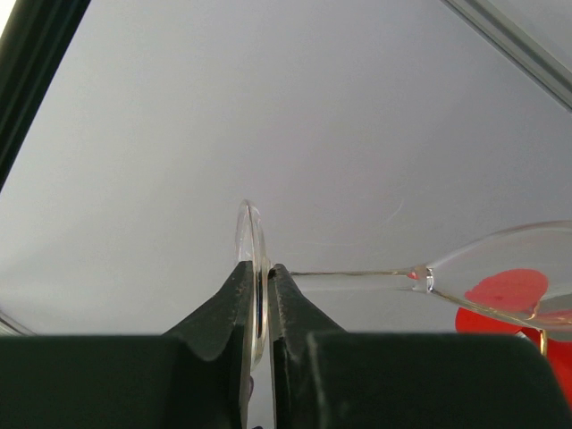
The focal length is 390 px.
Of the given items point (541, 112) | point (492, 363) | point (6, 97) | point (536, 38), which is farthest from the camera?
point (6, 97)

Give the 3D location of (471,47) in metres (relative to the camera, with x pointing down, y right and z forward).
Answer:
(-0.257, 0.285, 0.609)

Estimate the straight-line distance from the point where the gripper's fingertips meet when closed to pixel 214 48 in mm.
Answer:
565

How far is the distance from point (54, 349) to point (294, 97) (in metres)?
0.647

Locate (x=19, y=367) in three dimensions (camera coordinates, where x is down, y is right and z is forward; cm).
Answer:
(1.3, -2.2, 3.0)

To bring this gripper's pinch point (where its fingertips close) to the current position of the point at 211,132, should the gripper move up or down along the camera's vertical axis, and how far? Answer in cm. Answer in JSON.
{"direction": "up", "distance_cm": 16.2}

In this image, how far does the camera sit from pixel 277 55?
24.54 inches

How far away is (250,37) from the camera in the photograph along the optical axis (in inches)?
24.21

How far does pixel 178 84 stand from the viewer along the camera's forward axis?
643mm

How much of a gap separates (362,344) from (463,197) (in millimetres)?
720

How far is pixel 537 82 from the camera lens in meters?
0.619

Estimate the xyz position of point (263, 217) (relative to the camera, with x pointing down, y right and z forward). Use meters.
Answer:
(0.006, -0.043, 0.716)

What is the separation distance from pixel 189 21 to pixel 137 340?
675 millimetres

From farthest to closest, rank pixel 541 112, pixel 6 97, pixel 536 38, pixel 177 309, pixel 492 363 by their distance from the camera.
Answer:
1. pixel 6 97
2. pixel 177 309
3. pixel 541 112
4. pixel 536 38
5. pixel 492 363

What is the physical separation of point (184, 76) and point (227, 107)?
0.285 feet

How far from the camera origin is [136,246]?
0.747 metres

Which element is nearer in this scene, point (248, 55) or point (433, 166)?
point (248, 55)

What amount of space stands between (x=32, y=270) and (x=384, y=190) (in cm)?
72.7

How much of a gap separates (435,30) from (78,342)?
688 millimetres

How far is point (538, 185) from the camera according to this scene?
2.207ft

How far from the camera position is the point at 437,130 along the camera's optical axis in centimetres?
65.2

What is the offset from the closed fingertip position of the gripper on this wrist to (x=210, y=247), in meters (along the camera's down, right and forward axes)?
(0.043, -0.136, 0.592)

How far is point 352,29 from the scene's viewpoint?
1.992 ft

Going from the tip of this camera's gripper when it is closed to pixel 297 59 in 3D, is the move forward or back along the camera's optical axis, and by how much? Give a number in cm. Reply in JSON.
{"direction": "forward", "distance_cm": 47.6}

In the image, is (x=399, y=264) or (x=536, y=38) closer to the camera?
(x=536, y=38)

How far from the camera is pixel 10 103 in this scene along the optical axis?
6.983ft

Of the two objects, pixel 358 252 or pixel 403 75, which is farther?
pixel 358 252
